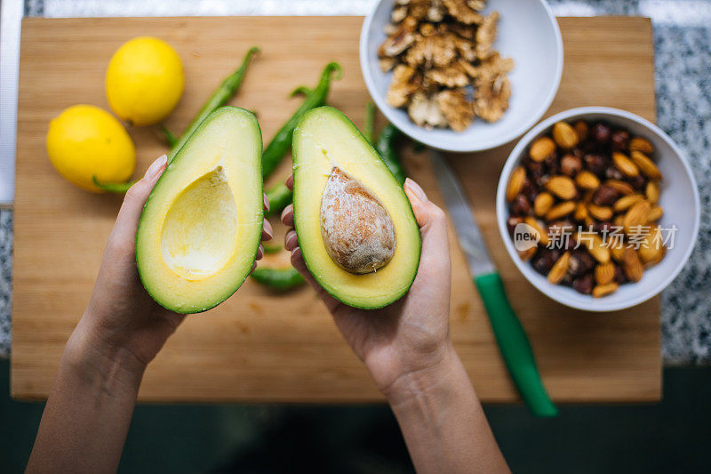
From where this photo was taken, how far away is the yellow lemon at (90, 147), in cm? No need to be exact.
46
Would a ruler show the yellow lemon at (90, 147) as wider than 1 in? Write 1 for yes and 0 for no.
1
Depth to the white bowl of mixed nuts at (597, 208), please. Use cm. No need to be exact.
46
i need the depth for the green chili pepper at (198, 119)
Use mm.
496
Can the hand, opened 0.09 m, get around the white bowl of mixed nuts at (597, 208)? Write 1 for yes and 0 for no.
0
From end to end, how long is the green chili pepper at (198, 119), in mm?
151
